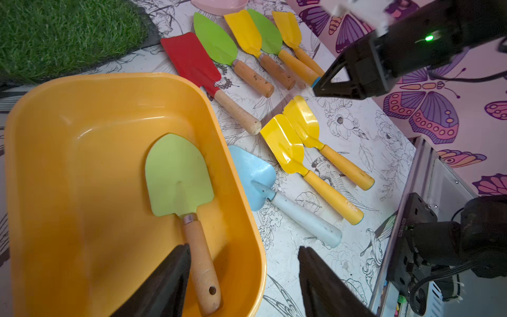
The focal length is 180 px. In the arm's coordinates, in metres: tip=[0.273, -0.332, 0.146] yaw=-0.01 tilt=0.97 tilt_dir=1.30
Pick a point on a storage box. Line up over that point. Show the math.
Storage box: at (109, 78)
Spot straight below the gripper: (209, 252)
Offset right in the image ≈ -0.118 m
Offset up in the image ≈ 0.145 m
Image right, in the arm's axes = (cos(yaw), sin(yaw)) = (cos(-0.01), sin(-0.01)) = (1.000, -0.010)
Image up, in the arm's axes = (-sin(yaw), cos(yaw)) = (0.010, 1.000)
Move = offset right × image right + offset up × image up = -0.118 × (1.000, -0.010) + 0.145 × (0.010, 1.000) = (-0.117, 0.146) m
Target = tip + move = (0.273, -0.332) + (-0.117, 0.146) = (0.156, -0.186) m
Distance to move = √((-0.117)² + 0.146²) = 0.187 m
Lined up to begin with (within 0.02 m)? 0.187 ≥ 0.02, so no
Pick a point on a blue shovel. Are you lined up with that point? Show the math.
Blue shovel: at (252, 175)
Spot straight below the gripper: (209, 252)
Offset right in the image ≈ 0.059 m
Offset up in the image ≈ 0.094 m
Image right, in the arm's axes = (cos(yaw), sin(yaw)) = (cos(-0.01), sin(-0.01)) = (1.000, -0.010)
Image up, in the arm's axes = (-sin(yaw), cos(yaw)) = (0.010, 1.000)
Move = offset right × image right + offset up × image up = 0.059 × (1.000, -0.010) + 0.094 × (0.010, 1.000) = (0.060, 0.093) m
Target = tip + move = (0.273, -0.332) + (0.060, 0.093) = (0.333, -0.239) m
Distance to move = √(0.060² + 0.093²) = 0.111 m
Lined up (within 0.02 m)? 0.111 ≥ 0.02, so no
